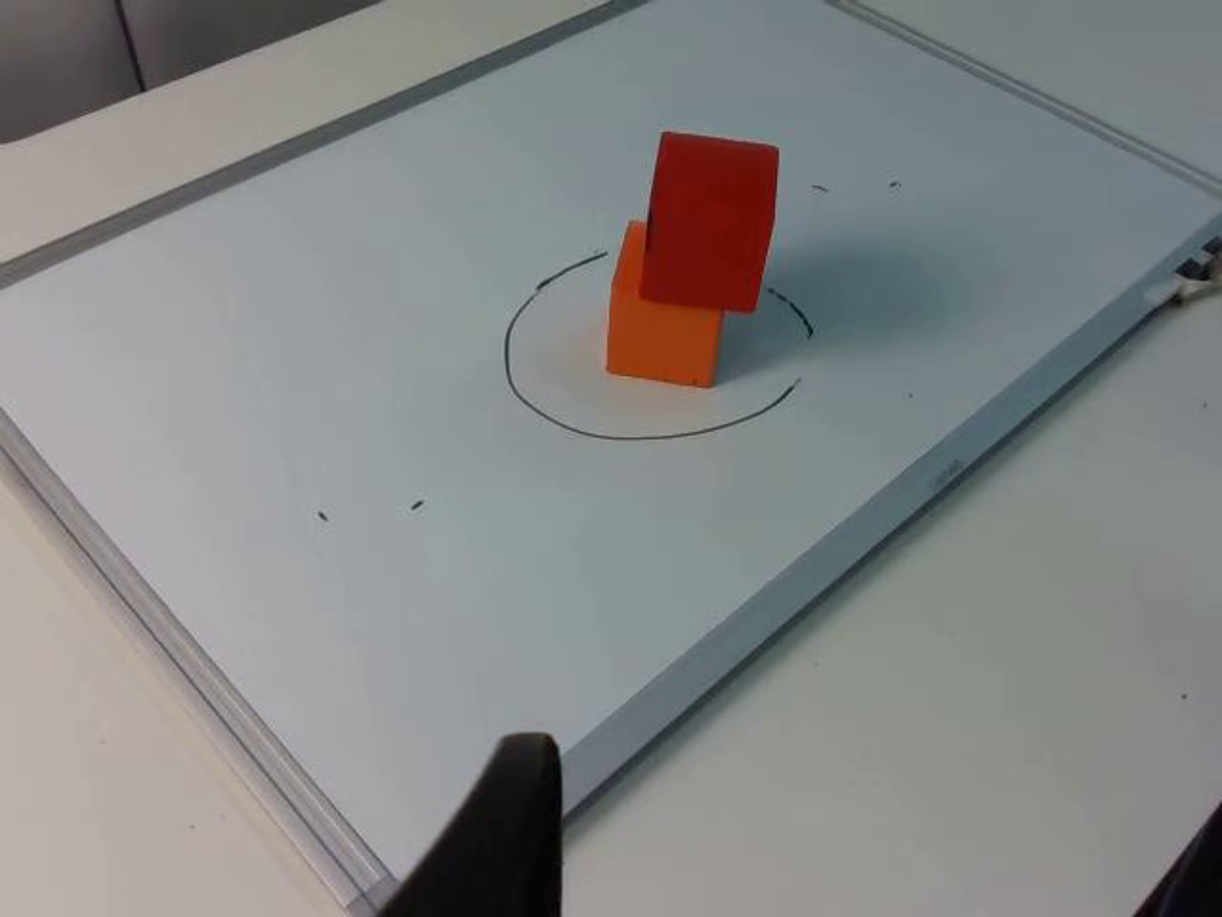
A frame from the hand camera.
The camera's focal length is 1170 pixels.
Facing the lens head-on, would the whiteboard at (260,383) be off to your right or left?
right
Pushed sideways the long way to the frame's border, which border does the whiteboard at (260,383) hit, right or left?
right
